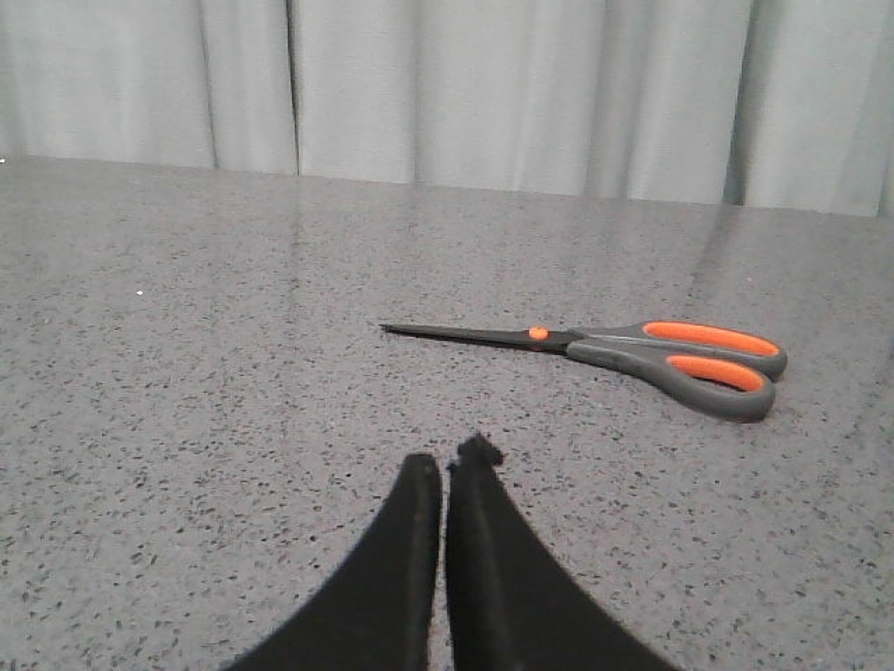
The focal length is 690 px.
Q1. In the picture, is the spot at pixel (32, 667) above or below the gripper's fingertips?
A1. Below.

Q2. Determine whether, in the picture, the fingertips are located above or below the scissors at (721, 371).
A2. Below.

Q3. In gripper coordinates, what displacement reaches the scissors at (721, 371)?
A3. 13.3 cm right, 7.2 cm down, 19.8 cm forward.

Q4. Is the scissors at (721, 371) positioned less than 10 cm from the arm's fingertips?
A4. No.

